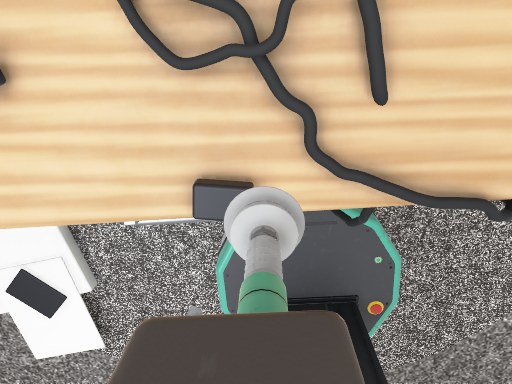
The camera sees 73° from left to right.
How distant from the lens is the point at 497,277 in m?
1.278

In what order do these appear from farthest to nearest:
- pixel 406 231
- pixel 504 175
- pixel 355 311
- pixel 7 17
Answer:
pixel 406 231 → pixel 355 311 → pixel 504 175 → pixel 7 17

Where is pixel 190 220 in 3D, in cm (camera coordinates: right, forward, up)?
(-9.7, 50.6, -4.2)

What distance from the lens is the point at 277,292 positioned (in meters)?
0.120

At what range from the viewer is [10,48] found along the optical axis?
363 millimetres

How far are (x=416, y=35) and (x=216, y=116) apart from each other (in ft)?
0.736

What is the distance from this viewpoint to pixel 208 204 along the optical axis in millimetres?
392

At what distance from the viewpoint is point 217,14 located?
34.8cm

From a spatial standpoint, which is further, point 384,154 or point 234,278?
point 234,278

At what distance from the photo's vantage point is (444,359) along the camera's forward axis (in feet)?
4.653

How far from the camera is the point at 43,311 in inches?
50.61

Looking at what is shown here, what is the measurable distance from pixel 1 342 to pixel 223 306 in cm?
107.9

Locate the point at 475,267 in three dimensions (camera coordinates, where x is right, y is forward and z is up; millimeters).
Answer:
(810, 1265, -279)

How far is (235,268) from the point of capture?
0.999 meters

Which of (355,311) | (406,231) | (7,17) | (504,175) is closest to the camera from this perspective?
(7,17)

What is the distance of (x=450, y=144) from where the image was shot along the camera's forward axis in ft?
1.276

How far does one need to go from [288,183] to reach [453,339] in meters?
1.373

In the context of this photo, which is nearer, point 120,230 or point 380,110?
point 380,110

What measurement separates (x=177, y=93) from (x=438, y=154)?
303 mm

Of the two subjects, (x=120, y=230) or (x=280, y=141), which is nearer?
(x=280, y=141)

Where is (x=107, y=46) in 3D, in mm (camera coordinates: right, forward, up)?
(-156, 361, 153)

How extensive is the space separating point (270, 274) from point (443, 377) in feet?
5.629

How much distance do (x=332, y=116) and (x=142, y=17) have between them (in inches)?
8.83
